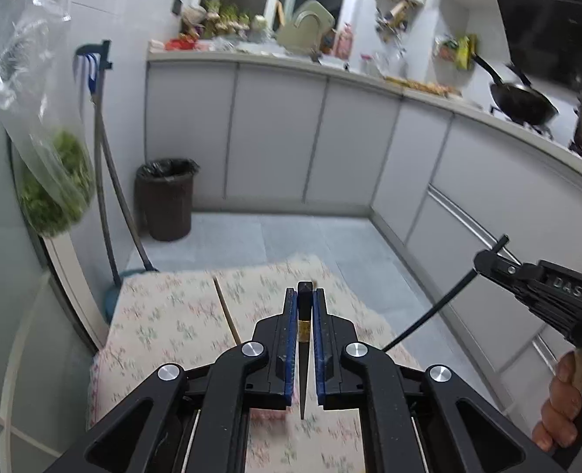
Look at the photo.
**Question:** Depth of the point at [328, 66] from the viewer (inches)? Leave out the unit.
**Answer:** 39.5

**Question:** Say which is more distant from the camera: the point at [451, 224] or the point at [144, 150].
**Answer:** point at [144, 150]

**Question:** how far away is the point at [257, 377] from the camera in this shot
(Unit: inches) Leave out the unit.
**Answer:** 2.7

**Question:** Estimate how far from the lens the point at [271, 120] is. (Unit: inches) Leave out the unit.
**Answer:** 44.2

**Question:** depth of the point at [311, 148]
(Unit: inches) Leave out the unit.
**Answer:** 48.8

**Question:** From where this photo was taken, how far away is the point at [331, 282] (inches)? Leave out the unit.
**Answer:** 25.5

